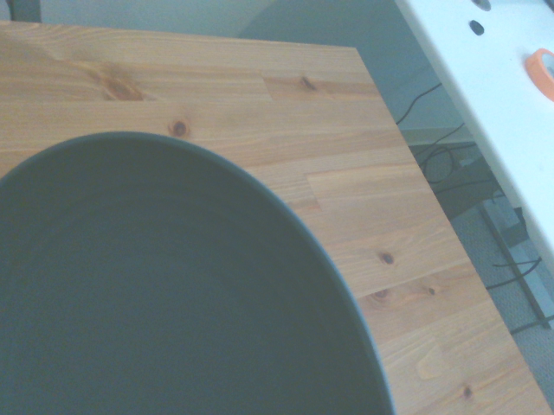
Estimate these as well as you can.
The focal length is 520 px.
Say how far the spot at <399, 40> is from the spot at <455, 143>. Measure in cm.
66.6 cm
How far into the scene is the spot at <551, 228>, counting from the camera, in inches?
27.2 in
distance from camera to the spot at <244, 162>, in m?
0.501 m
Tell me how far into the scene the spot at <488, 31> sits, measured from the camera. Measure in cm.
88.9 cm
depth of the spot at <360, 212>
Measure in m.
0.550 m
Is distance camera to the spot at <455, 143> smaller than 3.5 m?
yes
